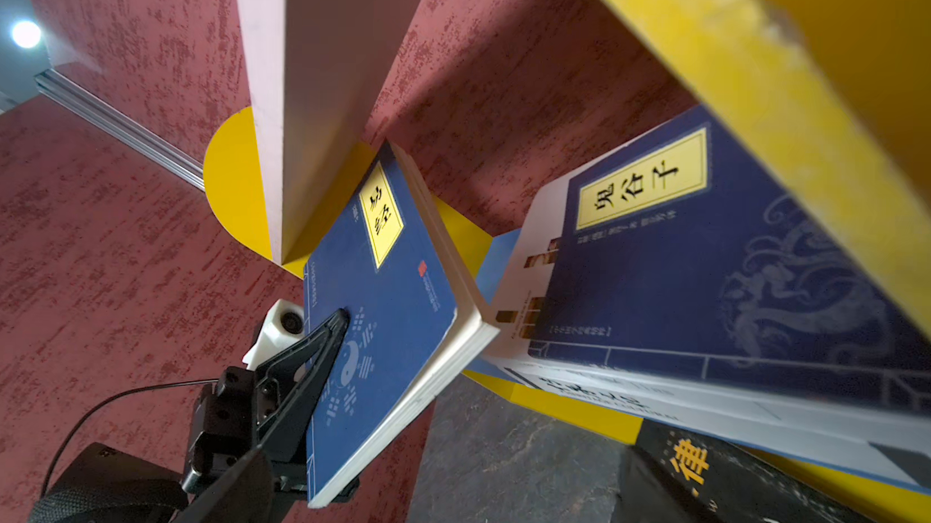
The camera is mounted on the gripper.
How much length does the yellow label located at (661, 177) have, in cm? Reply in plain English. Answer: Taking its longest dimension, the yellow label located at (661, 177) measures about 8.7 cm.
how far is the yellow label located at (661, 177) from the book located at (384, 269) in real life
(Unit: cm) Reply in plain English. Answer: The actual distance between the book located at (384, 269) and the yellow label located at (661, 177) is close to 15.8 cm.
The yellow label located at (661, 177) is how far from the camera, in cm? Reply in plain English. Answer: The z-distance from the camera to the yellow label located at (661, 177) is 20.6 cm.
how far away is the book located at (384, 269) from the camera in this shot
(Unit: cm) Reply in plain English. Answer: The book located at (384, 269) lies at roughly 21.2 cm from the camera.
